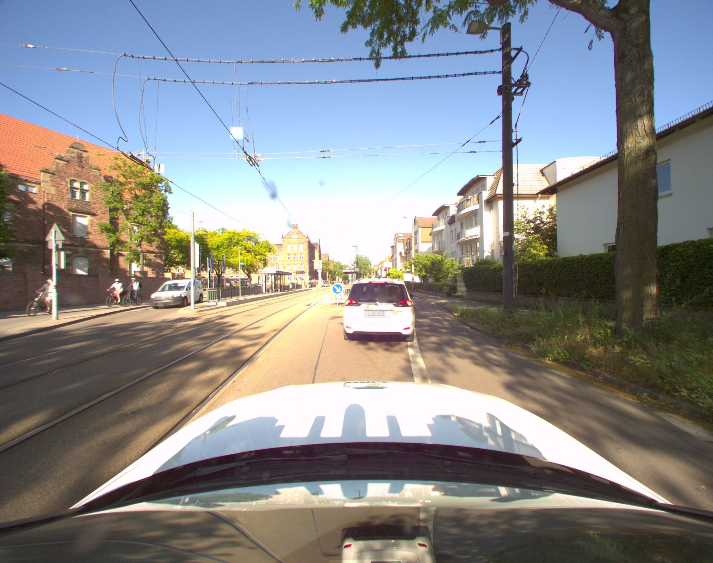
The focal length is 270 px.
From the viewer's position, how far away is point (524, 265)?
12603mm

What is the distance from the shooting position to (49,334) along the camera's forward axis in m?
8.60

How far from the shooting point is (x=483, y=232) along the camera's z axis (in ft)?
81.8

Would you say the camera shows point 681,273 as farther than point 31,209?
No

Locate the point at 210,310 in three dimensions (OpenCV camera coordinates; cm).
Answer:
(-888, 176, 1566)

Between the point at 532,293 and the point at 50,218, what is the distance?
148ft

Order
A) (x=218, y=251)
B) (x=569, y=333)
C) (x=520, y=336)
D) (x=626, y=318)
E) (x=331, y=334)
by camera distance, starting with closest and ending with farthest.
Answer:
(x=626, y=318), (x=569, y=333), (x=520, y=336), (x=331, y=334), (x=218, y=251)

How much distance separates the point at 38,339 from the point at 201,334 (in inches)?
185

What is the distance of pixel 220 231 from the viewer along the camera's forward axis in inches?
2313

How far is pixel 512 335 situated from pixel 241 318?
10.3 meters

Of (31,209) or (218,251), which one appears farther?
(218,251)

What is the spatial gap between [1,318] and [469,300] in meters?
24.1

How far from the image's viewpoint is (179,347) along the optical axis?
6480 mm

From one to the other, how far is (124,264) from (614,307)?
145 feet

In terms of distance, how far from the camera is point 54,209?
28.9 meters

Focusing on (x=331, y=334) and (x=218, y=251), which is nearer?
(x=331, y=334)

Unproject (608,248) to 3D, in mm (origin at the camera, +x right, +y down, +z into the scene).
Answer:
(12671, -1603, 13716)

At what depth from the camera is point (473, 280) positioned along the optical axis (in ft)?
57.9

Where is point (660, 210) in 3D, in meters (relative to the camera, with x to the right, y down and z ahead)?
(12.68, -2.88, 11.30)

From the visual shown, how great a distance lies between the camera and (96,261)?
104 feet

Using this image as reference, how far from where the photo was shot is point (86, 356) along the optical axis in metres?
5.90

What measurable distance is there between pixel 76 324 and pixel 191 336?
288 inches

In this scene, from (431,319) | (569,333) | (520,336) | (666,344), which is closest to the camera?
(666,344)
